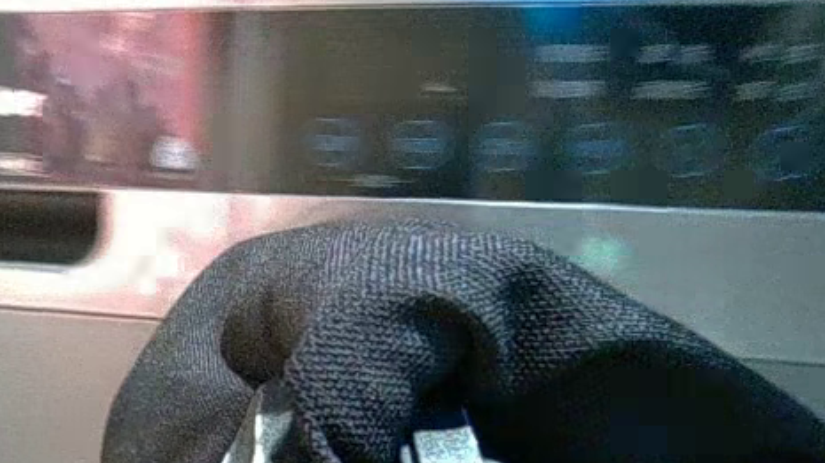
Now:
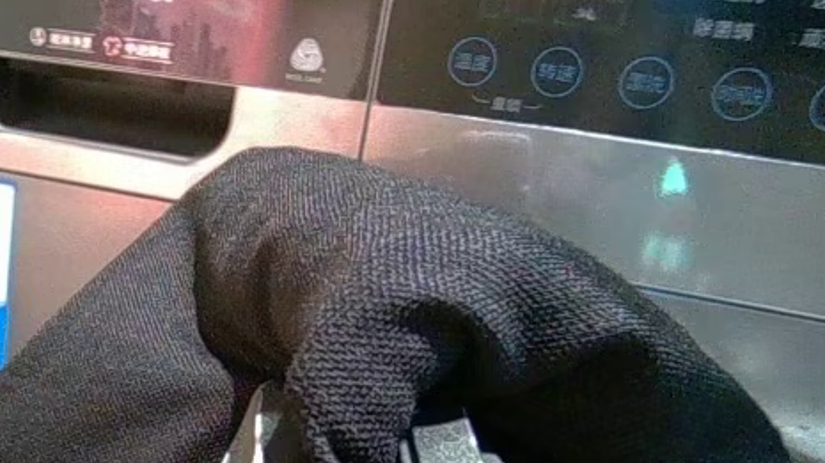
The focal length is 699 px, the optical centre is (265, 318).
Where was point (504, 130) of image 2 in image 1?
[375, 206]
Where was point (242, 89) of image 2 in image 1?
[112, 193]
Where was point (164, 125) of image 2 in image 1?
[41, 235]
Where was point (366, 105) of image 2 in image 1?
[235, 196]
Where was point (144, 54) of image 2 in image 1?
[11, 167]
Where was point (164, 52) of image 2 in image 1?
[30, 164]
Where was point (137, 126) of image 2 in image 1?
[15, 239]
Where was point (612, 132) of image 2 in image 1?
[479, 198]
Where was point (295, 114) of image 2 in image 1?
[167, 213]
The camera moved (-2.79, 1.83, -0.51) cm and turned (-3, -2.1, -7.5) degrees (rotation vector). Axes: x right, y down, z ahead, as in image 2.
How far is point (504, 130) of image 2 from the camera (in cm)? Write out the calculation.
In image 1: (375, 206)
Lens distortion: small
Corrected for the turn = (375, 206) rotated by (3, 2.1, 7.5) degrees = (419, 185)
Shift in x = 419 - 504 = -85 px
Pixels from centre = 419 - 265 = 154 px
Depth = (focal length * move right - pixels from centre * move ahead) / shift = (699 * (-2.79) - 154 * (-0.51)) / (-85) = (-1950.21 - (-78.54)) / (-85) = -1871.67 / (-85) = 22.0 cm
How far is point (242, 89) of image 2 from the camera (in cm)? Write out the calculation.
In image 1: (112, 193)
Lens distortion: small
Corrected for the turn = (112, 193) rotated by (3, 2.1, 7.5) degrees = (157, 139)
Shift in x = 157 - 242 = -85 px
Pixels from centre = 157 - 265 = -108 px
Depth = (focal length * move right - pixels from centre * move ahead) / shift = (699 * (-2.79) - (-108) * (-0.51)) / (-85) = (-1950.21 - 55.08) / (-85) = -2005.29 / (-85) = 23.6 cm
